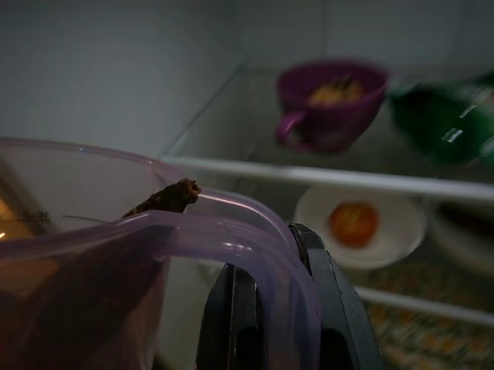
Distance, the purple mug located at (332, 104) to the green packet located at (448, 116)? Around 9.6cm.
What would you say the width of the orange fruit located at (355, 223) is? Around 5.8cm.
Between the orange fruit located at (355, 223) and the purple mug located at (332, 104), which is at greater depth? The orange fruit.
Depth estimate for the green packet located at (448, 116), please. Around 25.5cm.
